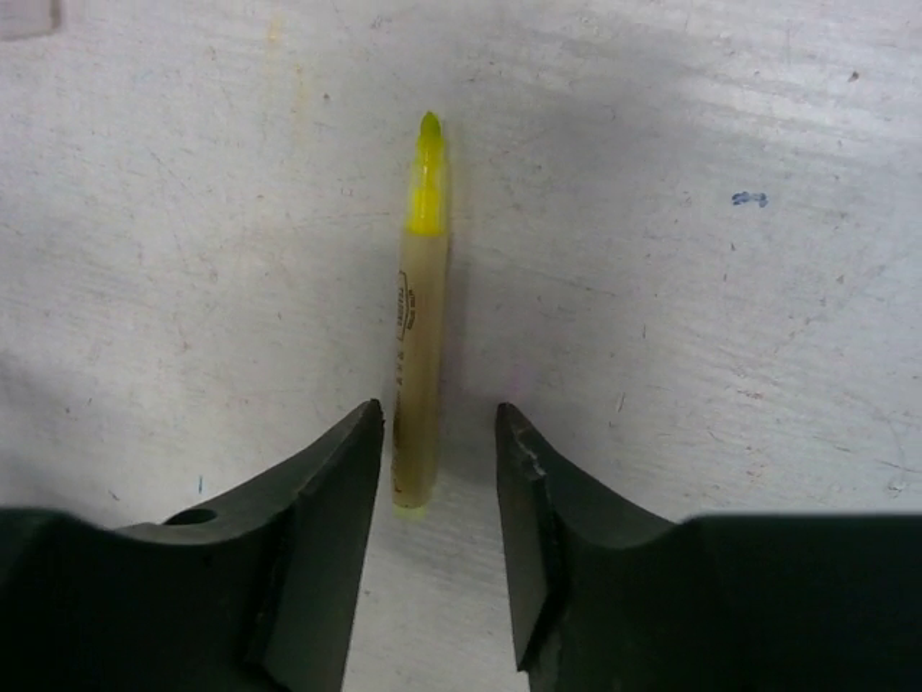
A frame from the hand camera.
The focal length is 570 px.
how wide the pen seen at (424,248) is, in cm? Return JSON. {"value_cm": 1}
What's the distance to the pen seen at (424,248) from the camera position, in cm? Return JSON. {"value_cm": 13}
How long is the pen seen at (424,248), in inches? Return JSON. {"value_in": 4}
